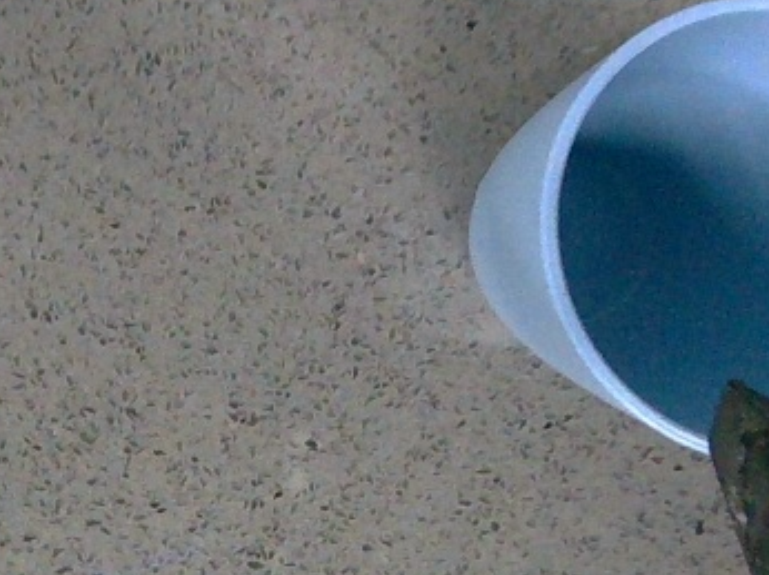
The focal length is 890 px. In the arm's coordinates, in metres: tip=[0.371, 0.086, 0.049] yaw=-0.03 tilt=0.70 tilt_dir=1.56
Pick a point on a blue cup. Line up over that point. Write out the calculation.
Blue cup: pixel (747, 227)
Going straight down, the gripper lands at: (287, 399)
Error right in the picture ~ 0.105 m
Error up in the picture ~ 0.041 m
Picture right, in the arm's axes = (cos(yaw), sin(yaw)) = (cos(-0.03), sin(-0.03)) = (1.000, -0.030)
Picture up, in the arm's axes = (-sin(yaw), cos(yaw)) = (0.030, 1.000)
Move = error right * picture right + error up * picture up = 0.105 * (1.000, -0.030) + 0.041 * (0.030, 1.000) = (0.106, 0.038) m
New position = tip + move = (0.371, 0.086) + (0.106, 0.038) = (0.477, 0.124) m
Distance to move = sqrt(0.106**2 + 0.038**2) = 0.113 m
Lined up before moving (within 0.02 m)? 0.113 >= 0.02, so no
